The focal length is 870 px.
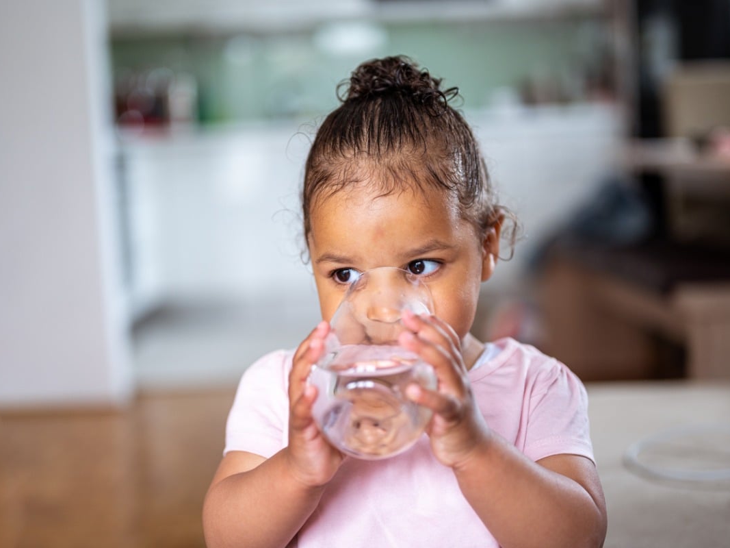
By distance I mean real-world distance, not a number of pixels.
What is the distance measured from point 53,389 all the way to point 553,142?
2.87 metres

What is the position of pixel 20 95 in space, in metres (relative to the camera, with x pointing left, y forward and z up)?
(1.11, 2.76, 0.57)

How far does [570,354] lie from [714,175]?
3.25 ft

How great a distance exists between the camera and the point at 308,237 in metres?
0.85

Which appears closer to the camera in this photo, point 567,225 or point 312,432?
point 312,432

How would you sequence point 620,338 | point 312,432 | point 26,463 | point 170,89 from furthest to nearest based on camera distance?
point 170,89
point 620,338
point 26,463
point 312,432

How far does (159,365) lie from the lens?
349cm

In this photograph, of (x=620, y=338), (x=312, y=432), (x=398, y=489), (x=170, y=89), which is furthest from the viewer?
(x=170, y=89)

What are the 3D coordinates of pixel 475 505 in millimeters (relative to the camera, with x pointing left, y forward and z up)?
(-86, 679, -181)

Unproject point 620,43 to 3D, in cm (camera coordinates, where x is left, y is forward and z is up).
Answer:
(-135, 459, 121)

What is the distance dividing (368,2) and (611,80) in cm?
140

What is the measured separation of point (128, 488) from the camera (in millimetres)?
2189

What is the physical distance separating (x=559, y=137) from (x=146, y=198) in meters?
2.20

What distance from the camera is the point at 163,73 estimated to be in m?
4.90

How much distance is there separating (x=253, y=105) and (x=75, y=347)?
8.53ft

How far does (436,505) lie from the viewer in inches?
30.5

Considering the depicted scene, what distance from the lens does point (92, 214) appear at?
2822mm

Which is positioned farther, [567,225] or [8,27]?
[567,225]

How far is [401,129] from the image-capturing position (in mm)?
785

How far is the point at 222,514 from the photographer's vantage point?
76cm

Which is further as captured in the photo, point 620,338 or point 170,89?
point 170,89

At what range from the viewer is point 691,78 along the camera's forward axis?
3.49 m

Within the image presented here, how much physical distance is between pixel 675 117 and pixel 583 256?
3.05ft
